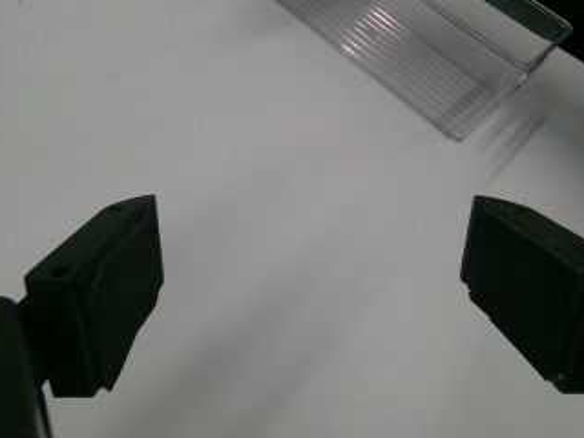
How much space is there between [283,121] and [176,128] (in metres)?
0.074

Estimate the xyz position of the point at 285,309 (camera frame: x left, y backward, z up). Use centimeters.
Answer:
(0.3, -20.5, -4.7)

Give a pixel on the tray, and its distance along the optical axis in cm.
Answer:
(438, 55), 36.8 cm

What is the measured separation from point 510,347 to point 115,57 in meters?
0.311

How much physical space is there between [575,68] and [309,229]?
1.256 feet

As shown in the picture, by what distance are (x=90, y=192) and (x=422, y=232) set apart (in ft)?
0.652

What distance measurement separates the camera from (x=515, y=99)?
36.4cm

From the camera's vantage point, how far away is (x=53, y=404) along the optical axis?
0.519 ft

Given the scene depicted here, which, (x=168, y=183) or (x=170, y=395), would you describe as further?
(x=168, y=183)

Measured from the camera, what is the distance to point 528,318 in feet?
0.270

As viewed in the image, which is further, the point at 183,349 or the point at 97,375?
the point at 183,349

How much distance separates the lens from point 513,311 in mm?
86

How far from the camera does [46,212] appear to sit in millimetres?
201

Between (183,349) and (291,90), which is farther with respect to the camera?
(291,90)

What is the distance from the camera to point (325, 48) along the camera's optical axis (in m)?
0.336

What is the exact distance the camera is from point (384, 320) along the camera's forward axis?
21.5 cm

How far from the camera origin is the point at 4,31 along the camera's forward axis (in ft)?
0.848

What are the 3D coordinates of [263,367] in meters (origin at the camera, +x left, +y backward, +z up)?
(0.013, -0.187, -0.070)
